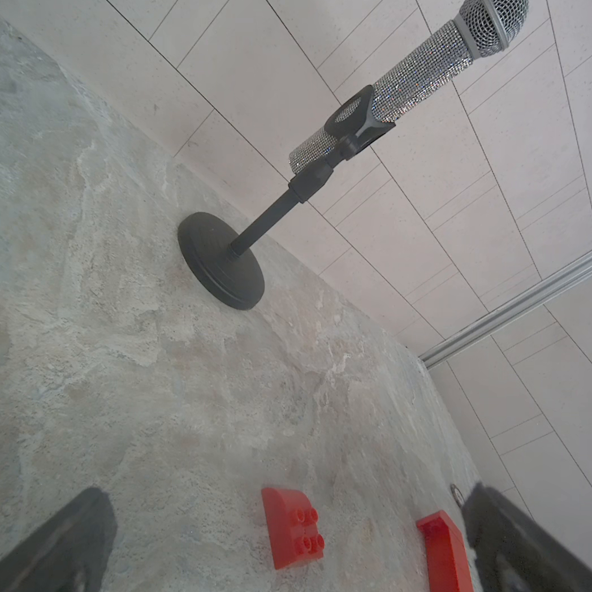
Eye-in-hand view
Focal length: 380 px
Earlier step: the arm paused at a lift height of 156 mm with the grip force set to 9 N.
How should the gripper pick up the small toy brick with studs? Gently, by its flat opposite sides
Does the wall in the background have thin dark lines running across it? Yes, the pale wall is crossed by thin dark lines.
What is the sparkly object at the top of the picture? A microphone
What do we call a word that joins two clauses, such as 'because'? A word that joins clauses is called a conjunction.
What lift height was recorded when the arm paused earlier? 156 mm
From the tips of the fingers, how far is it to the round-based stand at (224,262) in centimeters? 29.1 cm
